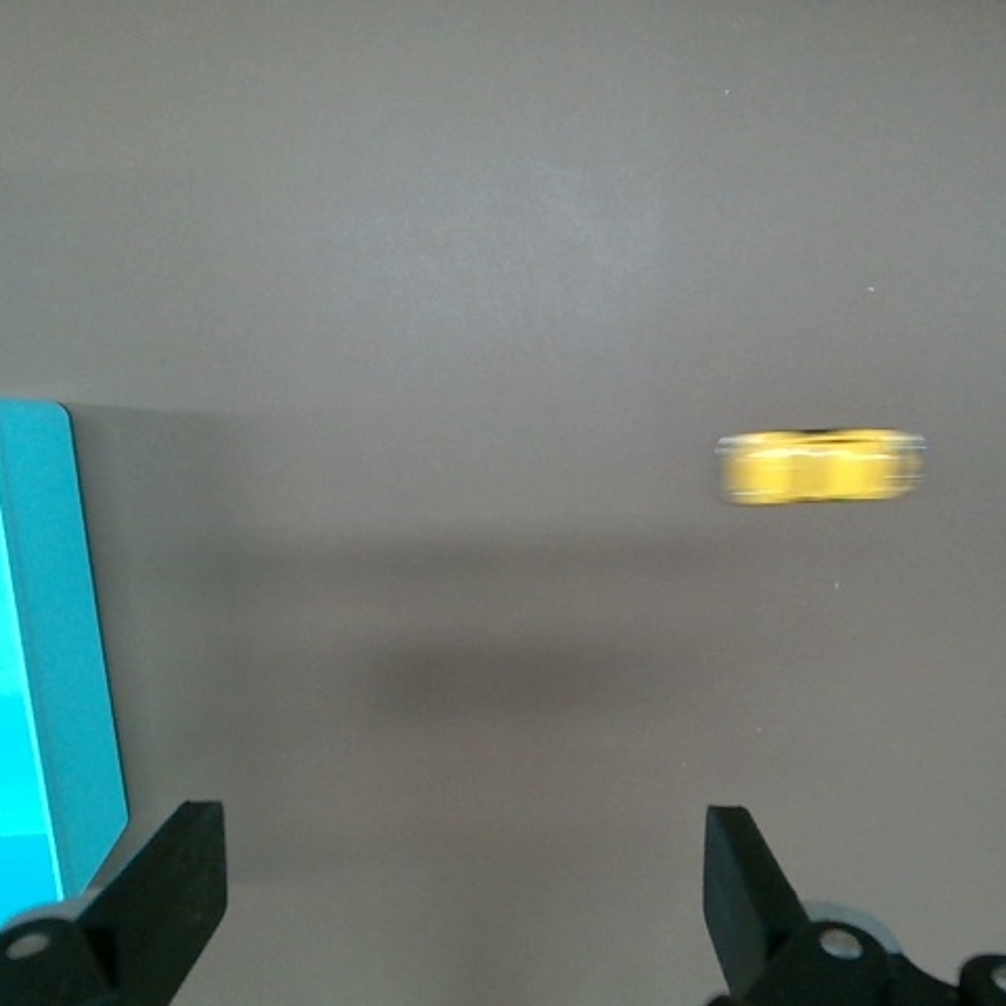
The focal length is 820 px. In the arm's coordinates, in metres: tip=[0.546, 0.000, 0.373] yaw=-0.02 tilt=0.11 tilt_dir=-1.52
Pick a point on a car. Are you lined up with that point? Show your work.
Car: at (820, 464)
Going straight down, the gripper lands at: (499, 495)
Offset right in the image ≈ 0.212 m
Offset up in the image ≈ 0.016 m
Image right, in the arm's axes = (cos(yaw), sin(yaw)) = (cos(-0.02), sin(-0.02)) = (1.000, -0.020)
Image up, in the arm's axes = (-sin(yaw), cos(yaw)) = (0.020, 1.000)
Move = offset right × image right + offset up × image up = 0.212 × (1.000, -0.020) + 0.016 × (0.020, 1.000) = (0.212, 0.012) m
Goal = tip + move = (0.546, 0.000) + (0.212, 0.012) = (0.758, 0.012) m
Distance to move = √(0.212² + 0.012²) = 0.212 m
Lined up (within 0.02 m)? 0.212 ≥ 0.02, so no
